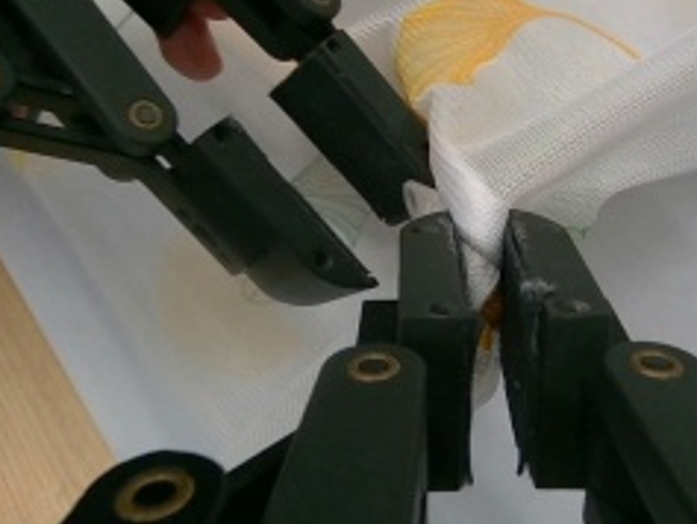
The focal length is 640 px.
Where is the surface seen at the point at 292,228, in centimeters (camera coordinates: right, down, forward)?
(-0.9, -0.6, 11.7)

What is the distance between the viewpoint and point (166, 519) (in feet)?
0.186

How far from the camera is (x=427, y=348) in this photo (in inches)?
2.98

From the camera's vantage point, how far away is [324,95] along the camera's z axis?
0.122m

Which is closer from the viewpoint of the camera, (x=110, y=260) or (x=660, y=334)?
(x=660, y=334)

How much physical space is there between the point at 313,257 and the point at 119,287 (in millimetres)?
102

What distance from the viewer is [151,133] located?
10.4cm

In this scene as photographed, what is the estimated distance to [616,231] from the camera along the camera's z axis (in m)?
0.156

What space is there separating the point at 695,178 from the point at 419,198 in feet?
0.283

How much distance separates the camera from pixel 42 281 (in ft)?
0.694

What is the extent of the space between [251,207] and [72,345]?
110 millimetres

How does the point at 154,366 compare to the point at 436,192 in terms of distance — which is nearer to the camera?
the point at 436,192

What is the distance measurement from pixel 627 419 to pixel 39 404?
0.198 meters

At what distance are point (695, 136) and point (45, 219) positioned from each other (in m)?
0.195

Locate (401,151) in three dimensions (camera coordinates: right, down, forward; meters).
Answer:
(0.010, -0.020, 0.114)

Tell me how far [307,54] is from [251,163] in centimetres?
3.0

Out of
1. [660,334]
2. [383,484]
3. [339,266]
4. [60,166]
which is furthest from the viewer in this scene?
[60,166]

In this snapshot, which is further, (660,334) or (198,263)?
(198,263)

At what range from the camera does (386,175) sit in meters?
0.120

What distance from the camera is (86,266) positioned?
0.684ft

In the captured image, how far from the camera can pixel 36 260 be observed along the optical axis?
21.6 cm

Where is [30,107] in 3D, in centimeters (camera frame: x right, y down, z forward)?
(-4.8, -2.4, 10.6)

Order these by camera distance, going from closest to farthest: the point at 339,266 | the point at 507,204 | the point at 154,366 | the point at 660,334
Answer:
1. the point at 507,204
2. the point at 339,266
3. the point at 660,334
4. the point at 154,366
